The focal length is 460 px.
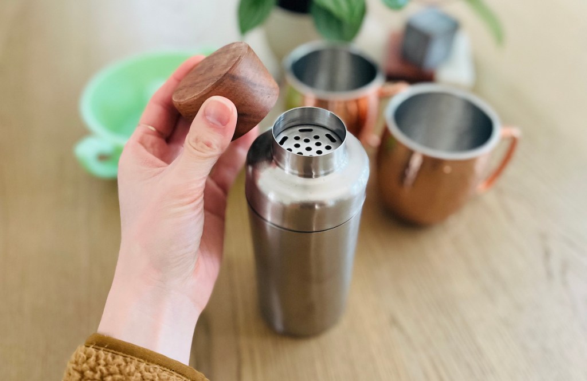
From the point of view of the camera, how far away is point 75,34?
954 millimetres

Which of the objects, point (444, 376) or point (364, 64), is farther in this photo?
point (364, 64)

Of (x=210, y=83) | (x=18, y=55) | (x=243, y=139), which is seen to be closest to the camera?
(x=210, y=83)

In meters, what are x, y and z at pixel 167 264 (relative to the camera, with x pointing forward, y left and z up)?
(0.44, 0.12, -0.07)

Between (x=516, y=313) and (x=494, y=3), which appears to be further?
(x=494, y=3)

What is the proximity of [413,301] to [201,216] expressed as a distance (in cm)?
29

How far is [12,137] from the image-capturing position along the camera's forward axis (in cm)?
73

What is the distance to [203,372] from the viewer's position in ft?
1.64

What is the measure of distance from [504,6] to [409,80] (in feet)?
1.34

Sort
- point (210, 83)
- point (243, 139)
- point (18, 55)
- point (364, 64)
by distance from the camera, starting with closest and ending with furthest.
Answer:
1. point (210, 83)
2. point (243, 139)
3. point (364, 64)
4. point (18, 55)

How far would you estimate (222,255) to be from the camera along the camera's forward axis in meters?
0.57

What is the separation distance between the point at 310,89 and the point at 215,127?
284 mm

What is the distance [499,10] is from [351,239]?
847mm

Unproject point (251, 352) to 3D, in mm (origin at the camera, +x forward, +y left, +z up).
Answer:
(518, 47, -182)

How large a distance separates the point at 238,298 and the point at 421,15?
2.00 feet

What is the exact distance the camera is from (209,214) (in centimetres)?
53

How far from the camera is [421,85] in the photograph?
0.64 m

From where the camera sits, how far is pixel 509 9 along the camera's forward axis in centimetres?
104

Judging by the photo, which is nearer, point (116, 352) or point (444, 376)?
point (116, 352)

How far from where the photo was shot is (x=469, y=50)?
0.90 meters

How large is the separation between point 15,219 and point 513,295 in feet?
2.18

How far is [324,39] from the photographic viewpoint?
2.40 feet

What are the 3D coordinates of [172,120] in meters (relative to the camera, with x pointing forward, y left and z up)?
(0.54, 0.14, 0.08)
